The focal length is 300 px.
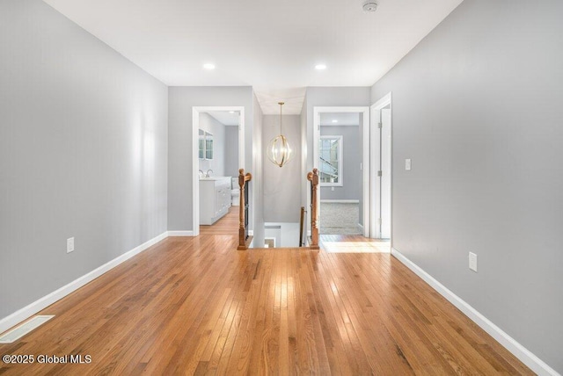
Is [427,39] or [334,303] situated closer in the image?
[334,303]

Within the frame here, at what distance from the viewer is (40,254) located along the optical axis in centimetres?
241

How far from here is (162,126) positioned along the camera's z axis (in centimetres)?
477

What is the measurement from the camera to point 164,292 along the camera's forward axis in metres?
2.69

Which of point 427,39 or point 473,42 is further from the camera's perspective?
point 427,39

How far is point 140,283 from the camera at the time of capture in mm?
2912

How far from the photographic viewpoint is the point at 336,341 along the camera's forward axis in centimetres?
189

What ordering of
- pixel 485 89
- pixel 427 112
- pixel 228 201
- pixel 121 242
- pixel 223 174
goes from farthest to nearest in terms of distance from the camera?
pixel 223 174 > pixel 228 201 > pixel 121 242 > pixel 427 112 > pixel 485 89

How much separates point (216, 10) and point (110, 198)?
231cm

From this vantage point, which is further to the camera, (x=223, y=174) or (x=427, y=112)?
(x=223, y=174)

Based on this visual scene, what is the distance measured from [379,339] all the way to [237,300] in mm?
1147

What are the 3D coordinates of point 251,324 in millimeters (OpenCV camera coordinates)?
(-214, 965, 2092)

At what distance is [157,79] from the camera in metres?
4.57

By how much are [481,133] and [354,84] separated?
301cm

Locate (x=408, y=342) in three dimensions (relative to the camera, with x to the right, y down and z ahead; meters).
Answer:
(0.81, 0.98, 1.88)

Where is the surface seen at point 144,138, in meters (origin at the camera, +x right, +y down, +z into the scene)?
(-1.95, -0.71, 4.23)

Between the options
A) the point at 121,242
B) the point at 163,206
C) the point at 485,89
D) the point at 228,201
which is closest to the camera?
the point at 485,89

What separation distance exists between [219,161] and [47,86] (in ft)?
21.8

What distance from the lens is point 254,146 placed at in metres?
5.37

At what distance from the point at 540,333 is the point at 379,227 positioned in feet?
10.9

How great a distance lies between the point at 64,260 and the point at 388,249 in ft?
12.6

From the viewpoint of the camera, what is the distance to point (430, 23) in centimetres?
279

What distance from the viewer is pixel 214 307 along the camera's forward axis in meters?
2.37
